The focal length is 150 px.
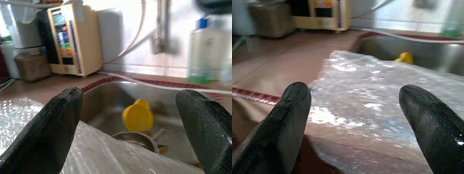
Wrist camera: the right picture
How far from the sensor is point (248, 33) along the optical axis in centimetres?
54.8

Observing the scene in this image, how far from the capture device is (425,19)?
23.68 inches

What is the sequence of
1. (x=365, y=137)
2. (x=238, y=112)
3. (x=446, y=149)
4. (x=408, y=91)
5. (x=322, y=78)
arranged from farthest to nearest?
(x=238, y=112)
(x=322, y=78)
(x=365, y=137)
(x=408, y=91)
(x=446, y=149)

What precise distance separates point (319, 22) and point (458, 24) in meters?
0.52

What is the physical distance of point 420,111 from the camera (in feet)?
0.26

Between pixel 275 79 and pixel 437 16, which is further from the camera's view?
pixel 437 16

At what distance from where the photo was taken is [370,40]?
0.61m

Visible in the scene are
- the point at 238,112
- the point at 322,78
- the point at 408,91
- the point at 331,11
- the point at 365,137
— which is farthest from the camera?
the point at 331,11

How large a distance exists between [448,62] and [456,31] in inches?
4.59

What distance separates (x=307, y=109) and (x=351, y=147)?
159mm

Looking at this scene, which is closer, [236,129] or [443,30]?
[236,129]

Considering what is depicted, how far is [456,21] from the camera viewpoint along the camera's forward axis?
20.77 inches

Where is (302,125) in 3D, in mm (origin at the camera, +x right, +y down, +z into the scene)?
(-27, 22, 86)

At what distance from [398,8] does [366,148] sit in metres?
0.60

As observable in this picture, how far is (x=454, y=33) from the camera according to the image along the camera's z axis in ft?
1.81

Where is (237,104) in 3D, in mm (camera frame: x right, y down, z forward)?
(-232, 34, 303)

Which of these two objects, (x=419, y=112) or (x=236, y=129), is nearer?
(x=419, y=112)

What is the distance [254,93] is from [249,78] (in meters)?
0.06

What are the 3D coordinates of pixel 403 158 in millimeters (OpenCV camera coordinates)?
(77, 100, 203)

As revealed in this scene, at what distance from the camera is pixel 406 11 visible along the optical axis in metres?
0.60

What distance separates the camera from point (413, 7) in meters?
0.59

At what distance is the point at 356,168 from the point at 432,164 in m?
0.22

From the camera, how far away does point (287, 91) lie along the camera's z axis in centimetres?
8.8
